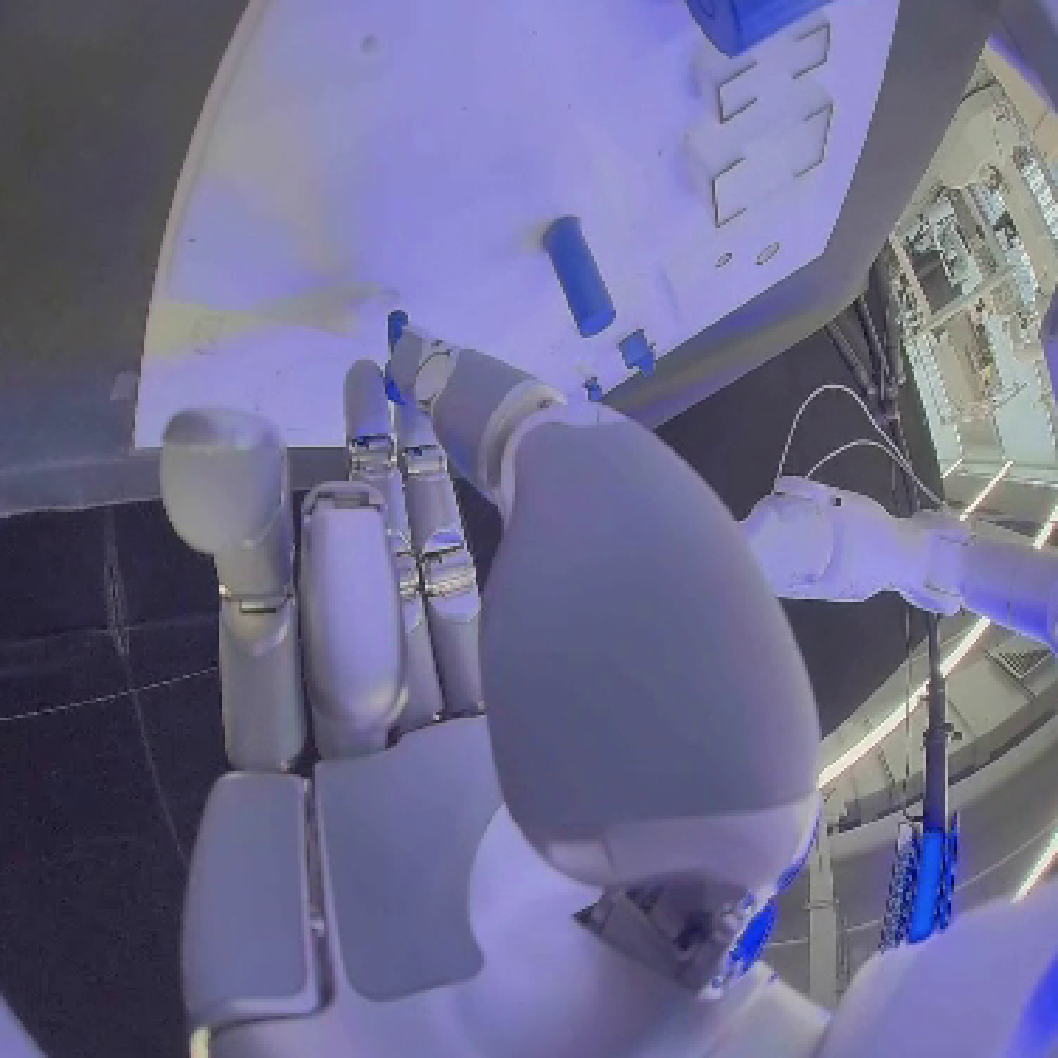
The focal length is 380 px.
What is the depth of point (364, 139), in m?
0.089
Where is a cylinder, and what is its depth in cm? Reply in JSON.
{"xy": [578, 271], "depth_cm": 13.4}
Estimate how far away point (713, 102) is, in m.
0.102
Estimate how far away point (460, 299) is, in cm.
17.8
